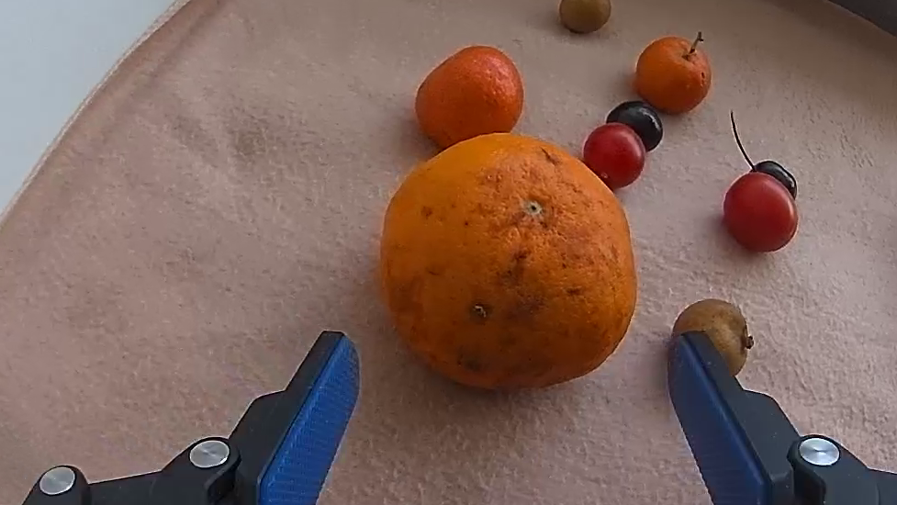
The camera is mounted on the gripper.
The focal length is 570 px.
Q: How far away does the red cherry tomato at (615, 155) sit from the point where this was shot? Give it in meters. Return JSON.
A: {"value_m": 0.217}
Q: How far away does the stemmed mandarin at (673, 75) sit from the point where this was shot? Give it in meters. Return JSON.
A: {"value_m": 0.253}
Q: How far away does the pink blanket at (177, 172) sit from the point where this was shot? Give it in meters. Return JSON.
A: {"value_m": 0.174}
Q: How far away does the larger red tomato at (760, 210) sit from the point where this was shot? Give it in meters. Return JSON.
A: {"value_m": 0.213}
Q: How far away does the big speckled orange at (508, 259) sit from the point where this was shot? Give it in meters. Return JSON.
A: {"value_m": 0.136}
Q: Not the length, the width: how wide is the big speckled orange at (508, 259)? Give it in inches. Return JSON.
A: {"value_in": 2.7}
